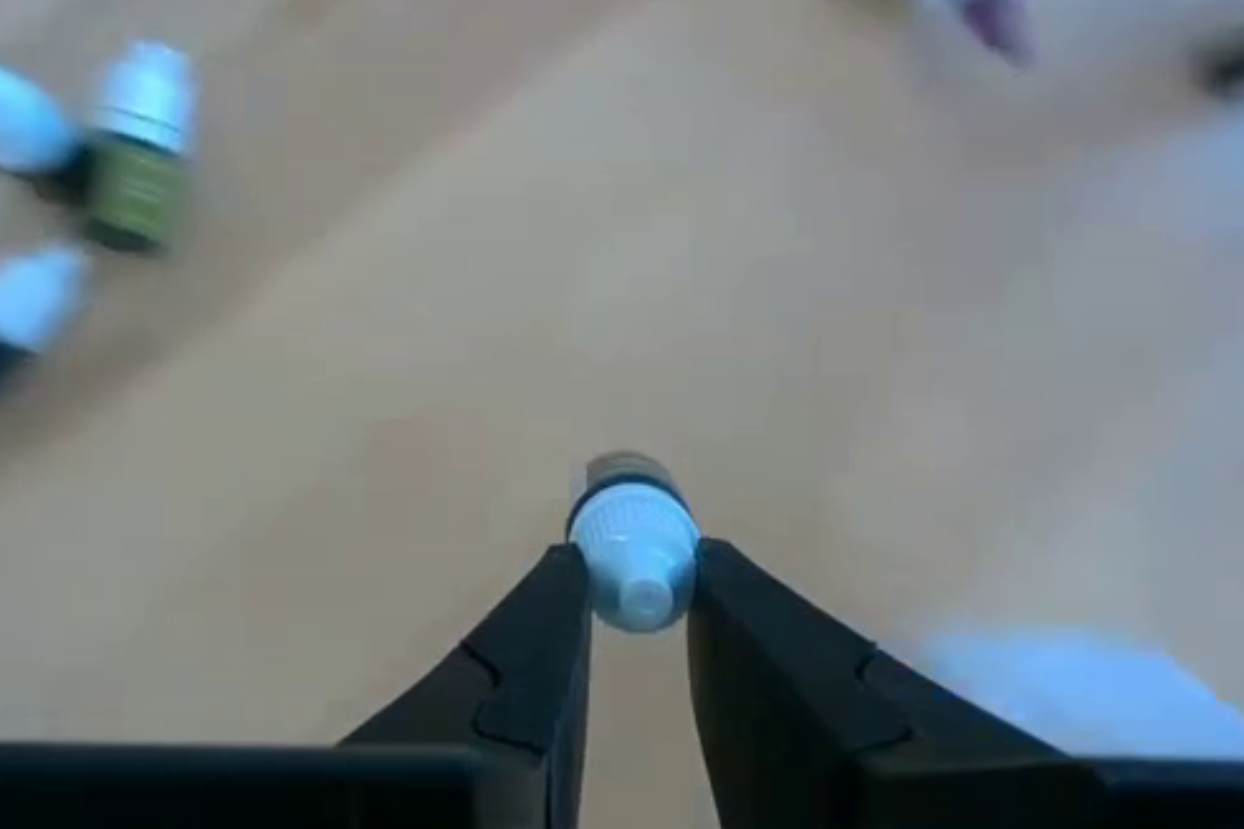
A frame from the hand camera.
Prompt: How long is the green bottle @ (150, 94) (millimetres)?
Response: 49 mm

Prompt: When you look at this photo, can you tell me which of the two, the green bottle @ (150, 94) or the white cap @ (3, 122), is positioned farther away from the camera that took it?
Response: the green bottle

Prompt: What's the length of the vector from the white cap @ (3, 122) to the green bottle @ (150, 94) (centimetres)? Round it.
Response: 3 cm

